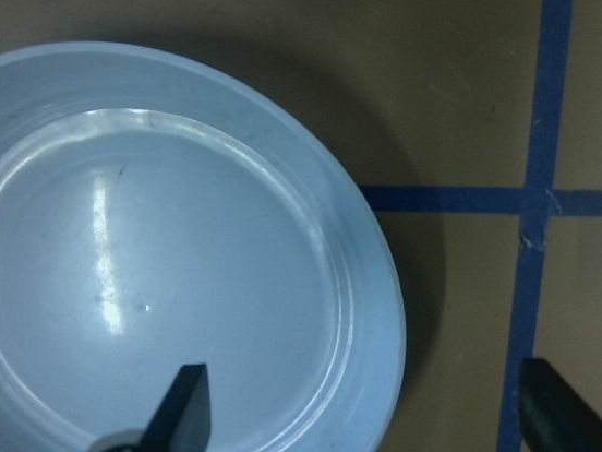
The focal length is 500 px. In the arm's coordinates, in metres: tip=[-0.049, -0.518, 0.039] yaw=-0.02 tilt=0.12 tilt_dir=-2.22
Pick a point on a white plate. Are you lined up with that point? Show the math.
White plate: at (164, 225)
Spot straight below the gripper: (361, 336)
Gap right in the image ≈ -0.074 m
Gap up in the image ≈ 0.040 m
Image right, in the arm's axes = (cos(yaw), sin(yaw)) = (cos(-0.02), sin(-0.02)) = (1.000, -0.020)
Image up, in the arm's axes = (-sin(yaw), cos(yaw)) = (0.020, 1.000)
Move = gap right × image right + gap up × image up = -0.074 × (1.000, -0.020) + 0.040 × (0.020, 1.000) = (-0.073, 0.041) m
New position = tip + move = (-0.049, -0.518) + (-0.073, 0.041) = (-0.122, -0.477) m
Distance to move = √((-0.073)² + 0.041²) = 0.084 m
Lined up (within 0.02 m)? 0.084 ≥ 0.02, so no
